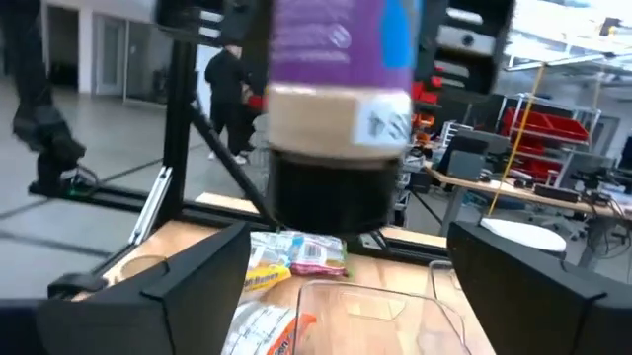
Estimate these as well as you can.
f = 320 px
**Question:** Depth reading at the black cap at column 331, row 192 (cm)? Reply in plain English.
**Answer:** Somewhere near 8 cm.

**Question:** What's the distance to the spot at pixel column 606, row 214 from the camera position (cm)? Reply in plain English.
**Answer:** It's about 211 cm away.

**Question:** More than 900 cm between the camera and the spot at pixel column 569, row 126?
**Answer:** No.

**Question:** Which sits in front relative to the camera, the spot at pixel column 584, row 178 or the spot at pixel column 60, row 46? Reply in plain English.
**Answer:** The spot at pixel column 584, row 178 is closest.

